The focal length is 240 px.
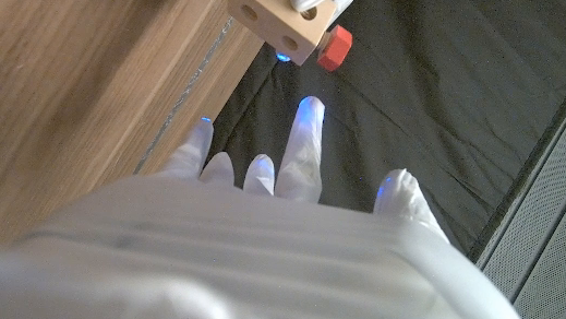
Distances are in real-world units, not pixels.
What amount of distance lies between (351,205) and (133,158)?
20.87 inches

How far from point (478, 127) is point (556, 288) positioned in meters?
1.05

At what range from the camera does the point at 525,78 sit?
72.0 cm

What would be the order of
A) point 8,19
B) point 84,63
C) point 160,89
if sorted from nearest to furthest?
point 8,19, point 84,63, point 160,89

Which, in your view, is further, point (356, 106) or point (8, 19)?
point (356, 106)

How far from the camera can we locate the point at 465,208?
716 mm

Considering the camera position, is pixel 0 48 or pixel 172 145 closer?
pixel 0 48

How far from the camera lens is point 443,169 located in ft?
2.30

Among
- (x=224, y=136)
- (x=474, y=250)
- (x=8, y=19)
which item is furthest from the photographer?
(x=474, y=250)

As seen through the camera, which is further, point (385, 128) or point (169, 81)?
point (385, 128)

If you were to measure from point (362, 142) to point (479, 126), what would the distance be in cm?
34.5

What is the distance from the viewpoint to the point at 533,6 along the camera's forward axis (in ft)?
2.32

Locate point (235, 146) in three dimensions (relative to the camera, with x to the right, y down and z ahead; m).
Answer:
(-0.124, -0.030, 0.612)

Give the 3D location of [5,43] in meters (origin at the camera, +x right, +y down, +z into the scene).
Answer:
(-0.149, -0.058, 0.123)

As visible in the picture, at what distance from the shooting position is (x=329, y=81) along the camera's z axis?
0.65 meters

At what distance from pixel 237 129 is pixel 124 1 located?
44.1 centimetres

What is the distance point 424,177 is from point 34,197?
30.86 inches

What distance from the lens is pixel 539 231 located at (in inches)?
46.01

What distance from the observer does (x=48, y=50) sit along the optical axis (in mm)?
145

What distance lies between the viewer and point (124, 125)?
26.5 centimetres

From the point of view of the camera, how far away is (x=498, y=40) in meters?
0.70

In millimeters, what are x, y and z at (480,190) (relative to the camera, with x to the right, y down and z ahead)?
(561, 81, 720)

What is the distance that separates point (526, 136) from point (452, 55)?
313 mm
